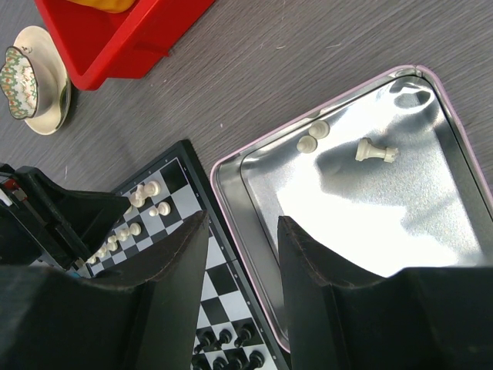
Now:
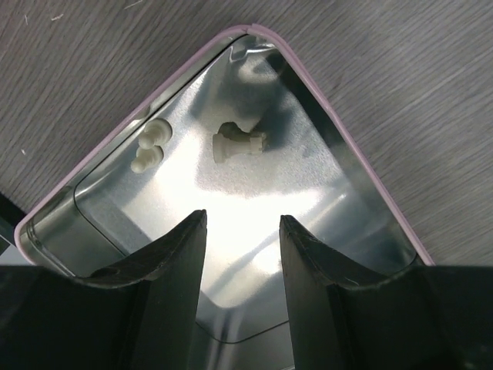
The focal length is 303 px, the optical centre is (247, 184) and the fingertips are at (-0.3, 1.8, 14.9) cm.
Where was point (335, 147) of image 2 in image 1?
[455, 171]
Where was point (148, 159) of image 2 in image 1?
[308, 144]
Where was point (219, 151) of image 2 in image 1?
[362, 151]
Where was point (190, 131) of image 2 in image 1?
[342, 134]
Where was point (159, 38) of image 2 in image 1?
[341, 69]
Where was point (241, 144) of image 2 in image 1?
[378, 151]
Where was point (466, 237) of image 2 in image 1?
out of view
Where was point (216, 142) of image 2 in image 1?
[361, 144]
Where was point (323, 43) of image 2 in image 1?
[465, 91]
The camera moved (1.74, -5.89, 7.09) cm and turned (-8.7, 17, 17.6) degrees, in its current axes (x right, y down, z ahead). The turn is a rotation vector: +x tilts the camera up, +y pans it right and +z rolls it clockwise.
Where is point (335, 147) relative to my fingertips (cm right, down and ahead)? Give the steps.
Match in image 1: (455, 171)
Lens distortion: small
Without the rotation = (455, 171) rotated by (8.7, -17, -17.6) degrees = (329, 86)
Disparity in y = 86 - 147 = -61 px
Pixels from centre = 86 - 184 = -98 px
Depth = (focal length * move down - pixels from centre * move ahead) / disparity = (303 * (-5.89) - (-98) * 7.09) / (-61) = (-1784.67 - (-694.82)) / (-61) = -1089.85 / (-61) = 17.9 cm
Right of the camera = (x - centre x) * depth / focal length = (335 - 247) * 17.9 / 303 = 5.2 cm
Down from the camera = (y - centre y) * depth / focal length = (147 - 184) * 17.9 / 303 = -2.2 cm
Offset = (right, down, depth) - fingertips = (5.2, -2.2, 17.9) - (-0.3, 1.8, 14.9) = (5.5, -4.0, 3.0) cm
Between the fingers? no
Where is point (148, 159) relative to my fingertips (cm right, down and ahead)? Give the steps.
Match in image 1: (308, 144)
Lens distortion: small
Without the rotation = (308, 144) rotated by (8.7, -17, -17.6) degrees = (196, 94)
Disparity in y = 94 - 159 = -65 px
Pixels from centre = 94 - 184 = -90 px
Depth = (focal length * move down - pixels from centre * move ahead) / disparity = (303 * (-5.89) - (-90) * 7.09) / (-65) = (-1784.67 - (-638.1)) / (-65) = -1146.57 / (-65) = 17.6 cm
Right of the camera = (x - centre x) * depth / focal length = (148 - 247) * 17.6 / 303 = -5.8 cm
Down from the camera = (y - centre y) * depth / focal length = (159 - 184) * 17.6 / 303 = -1.5 cm
Offset = (right, down, depth) - fingertips = (-5.8, -1.5, 17.6) - (-0.3, 1.8, 14.9) = (-5.5, -3.3, 2.7) cm
Between the fingers? no
